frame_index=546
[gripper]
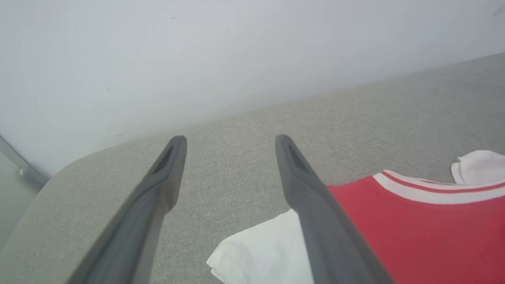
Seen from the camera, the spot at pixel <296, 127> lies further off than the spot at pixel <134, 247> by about 30.6 centimetres.
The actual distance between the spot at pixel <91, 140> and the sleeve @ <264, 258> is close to 61.8 centimetres.
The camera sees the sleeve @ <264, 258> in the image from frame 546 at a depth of 22.4 centimetres.
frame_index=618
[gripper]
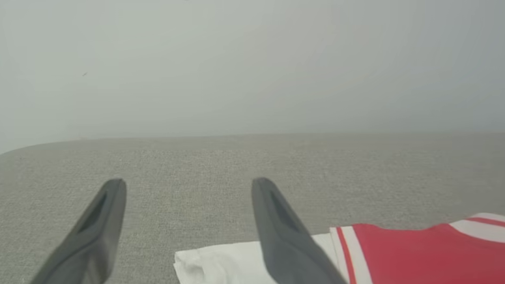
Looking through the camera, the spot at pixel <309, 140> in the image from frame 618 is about 43.1 centimetres away.
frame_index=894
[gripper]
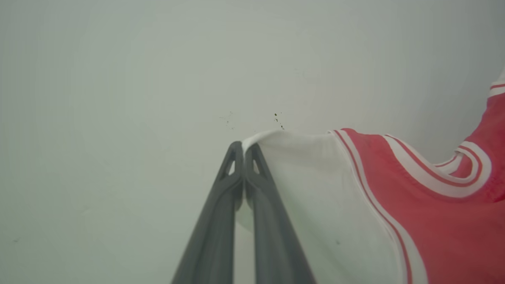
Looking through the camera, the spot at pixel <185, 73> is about 33.3 centimetres away.
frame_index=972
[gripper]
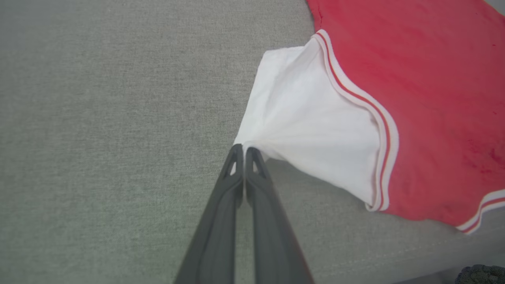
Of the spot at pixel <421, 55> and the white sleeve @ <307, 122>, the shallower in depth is the white sleeve @ <307, 122>.
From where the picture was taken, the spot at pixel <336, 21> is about 20.7 centimetres away.
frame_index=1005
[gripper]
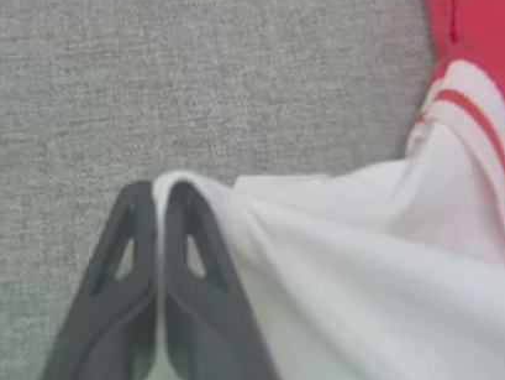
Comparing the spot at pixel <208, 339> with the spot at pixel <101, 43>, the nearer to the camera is the spot at pixel <208, 339>.
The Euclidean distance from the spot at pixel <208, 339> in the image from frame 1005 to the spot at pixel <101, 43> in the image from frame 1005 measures 9.6 centimetres.
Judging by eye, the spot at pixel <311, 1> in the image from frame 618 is 55.8 centimetres from the camera.
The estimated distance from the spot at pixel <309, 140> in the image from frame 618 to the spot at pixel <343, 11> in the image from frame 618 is 26.4 centimetres.
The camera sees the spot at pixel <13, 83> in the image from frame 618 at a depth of 58.4 centimetres.
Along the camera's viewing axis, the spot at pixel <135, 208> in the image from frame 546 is 6.9 centimetres out.
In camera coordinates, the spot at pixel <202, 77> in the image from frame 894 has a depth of 34.1 centimetres.
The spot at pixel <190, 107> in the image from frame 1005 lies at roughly 14.3 centimetres from the camera.
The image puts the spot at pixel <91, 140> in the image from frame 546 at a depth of 61.2 centimetres.
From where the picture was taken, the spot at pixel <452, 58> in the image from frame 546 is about 65.3 centimetres away.
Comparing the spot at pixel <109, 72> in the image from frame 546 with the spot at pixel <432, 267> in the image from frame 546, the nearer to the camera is the spot at pixel <432, 267> in the image from frame 546.
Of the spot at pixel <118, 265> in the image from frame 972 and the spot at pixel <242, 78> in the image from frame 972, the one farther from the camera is the spot at pixel <242, 78> in the image from frame 972.
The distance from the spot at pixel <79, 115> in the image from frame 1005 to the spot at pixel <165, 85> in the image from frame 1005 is 2.2 centimetres.
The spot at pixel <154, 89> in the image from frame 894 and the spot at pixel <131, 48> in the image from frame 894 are 7.1 centimetres apart.
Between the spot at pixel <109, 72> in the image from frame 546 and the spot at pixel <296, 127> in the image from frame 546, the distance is 45.2 centimetres.
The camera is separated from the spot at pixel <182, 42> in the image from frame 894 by 32.7 centimetres.
